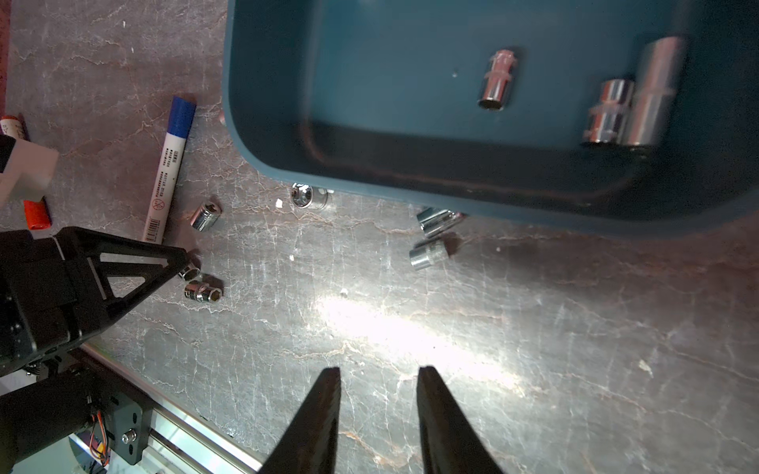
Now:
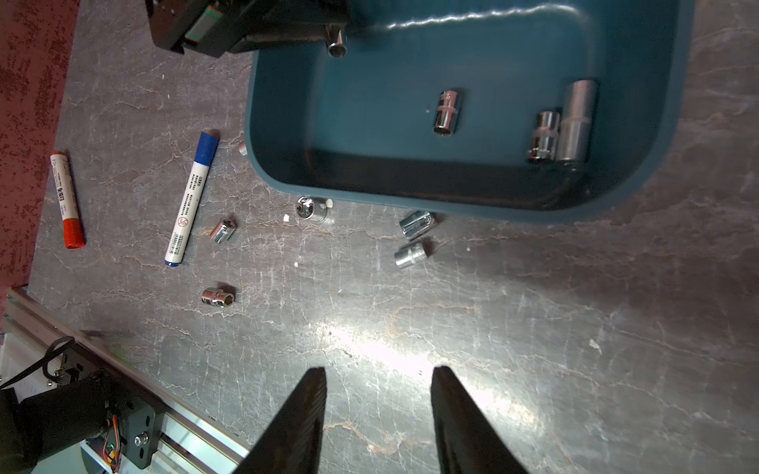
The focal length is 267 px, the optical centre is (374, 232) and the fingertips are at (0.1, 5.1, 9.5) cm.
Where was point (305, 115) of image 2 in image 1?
[300, 78]
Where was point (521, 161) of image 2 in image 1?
[574, 144]
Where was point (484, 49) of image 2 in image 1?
out of view
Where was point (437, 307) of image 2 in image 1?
[457, 315]
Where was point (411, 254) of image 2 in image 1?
[429, 254]
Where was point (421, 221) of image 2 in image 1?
[444, 215]
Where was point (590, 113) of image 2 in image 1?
[675, 82]
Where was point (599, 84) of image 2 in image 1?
[691, 43]
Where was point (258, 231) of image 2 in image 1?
[247, 217]
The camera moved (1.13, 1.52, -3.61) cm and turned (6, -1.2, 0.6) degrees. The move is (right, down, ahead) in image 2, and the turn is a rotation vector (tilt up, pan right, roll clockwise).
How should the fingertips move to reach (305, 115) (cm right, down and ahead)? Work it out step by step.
Same point in image 1: (300, 78)
Lens distortion: small
Without the rotation = (300, 78) rotated by (-6, 1.2, -0.6) degrees = (308, 115)
Disparity in x = 308 - 305 = 3 px, too small to triangulate
Depth by eye ≈ 24.6 cm
Right of the camera ≈ -6.3 cm
Down from the camera ≈ -10.1 cm
Offset = (right, down, depth) - fingertips = (-6.3, -10.1, 24.6) - (0.1, 5.1, 9.5) = (-6.4, -15.2, 15.1) cm
If I closed now, would that point be between the fingertips? no
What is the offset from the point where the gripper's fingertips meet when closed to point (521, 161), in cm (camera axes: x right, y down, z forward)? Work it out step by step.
Same point in image 1: (574, 144)
Lens distortion: small
Without the rotation = (574, 144) rotated by (-6, 1.2, -0.6) degrees = (576, 171)
Disparity in x = 576 - 521 = 55 px
Pixels from centre = 576 - 374 = 202 px
Depth = (focal length * move right - pixels from centre * move ahead) / disparity = (267 * 1.13 - 202 * (-3.61)) / 55 = (301.71 - (-729.22)) / 55 = 1030.93 / 55 = 18.7 cm
Right of the camera ≈ 10.3 cm
Down from the camera ≈ -4.6 cm
Offset = (right, down, depth) - fingertips = (10.3, -4.6, 18.7) - (0.1, 5.1, 9.5) = (10.2, -9.7, 9.2) cm
If I closed now, would that point be between the fingertips? no
